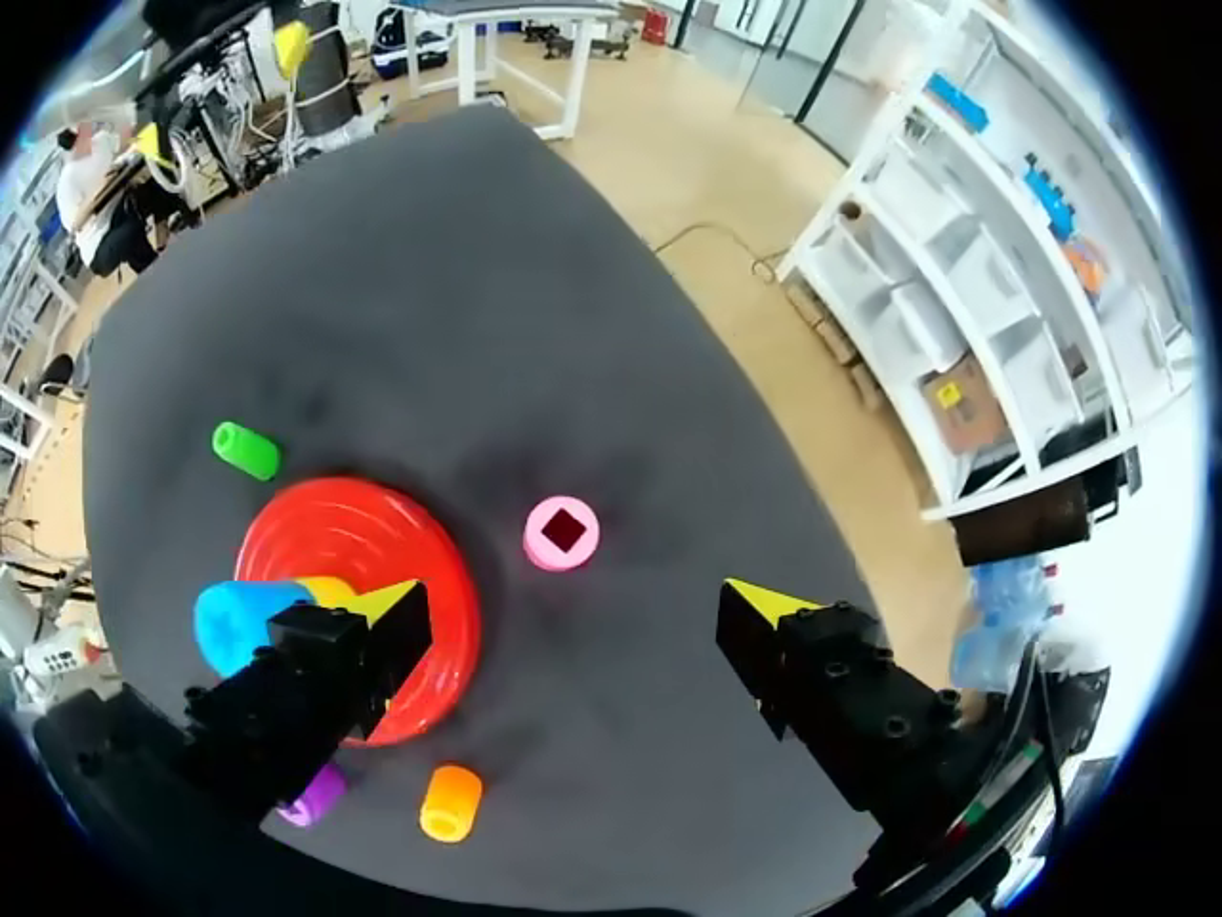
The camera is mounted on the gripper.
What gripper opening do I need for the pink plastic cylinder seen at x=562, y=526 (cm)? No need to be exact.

The estimated width of the pink plastic cylinder seen at x=562, y=526 is 4 cm.

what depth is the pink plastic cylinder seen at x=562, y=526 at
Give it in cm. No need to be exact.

The distance between the lens and the pink plastic cylinder seen at x=562, y=526 is 19 cm.

